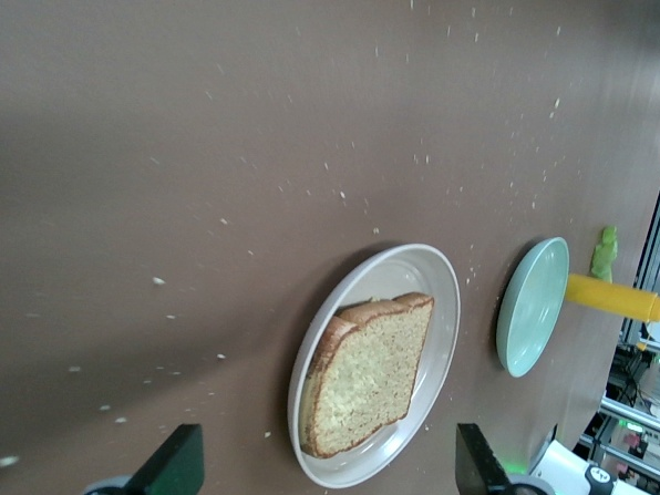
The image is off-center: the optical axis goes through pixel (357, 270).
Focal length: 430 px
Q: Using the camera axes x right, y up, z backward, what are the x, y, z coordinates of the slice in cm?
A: [0.2, -7.8, -31.0]
